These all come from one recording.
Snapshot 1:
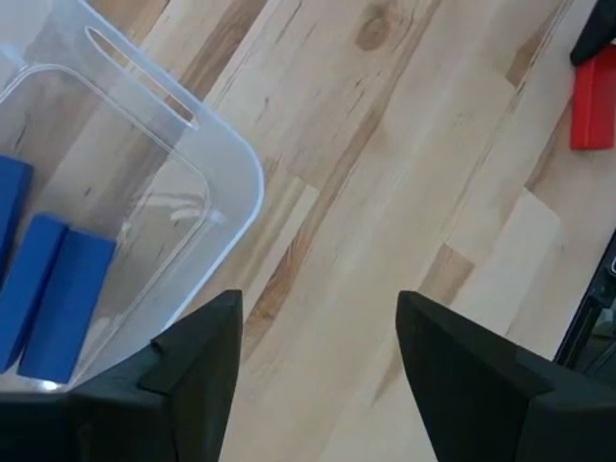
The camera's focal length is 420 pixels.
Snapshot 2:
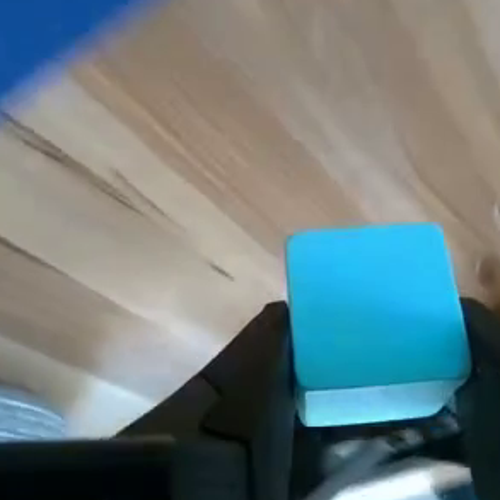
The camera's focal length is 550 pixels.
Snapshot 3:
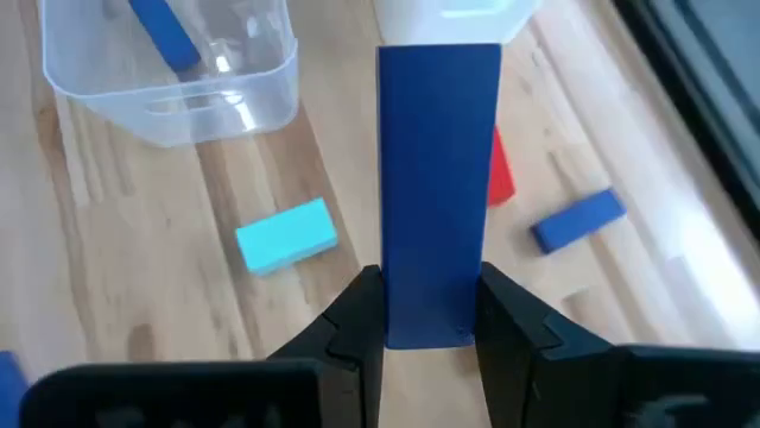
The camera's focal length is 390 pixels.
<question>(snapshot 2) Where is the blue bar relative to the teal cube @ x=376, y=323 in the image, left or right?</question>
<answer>left</answer>
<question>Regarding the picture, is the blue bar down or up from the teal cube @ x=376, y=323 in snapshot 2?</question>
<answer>up</answer>
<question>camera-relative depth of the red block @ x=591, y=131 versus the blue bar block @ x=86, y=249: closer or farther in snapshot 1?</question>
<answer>farther</answer>
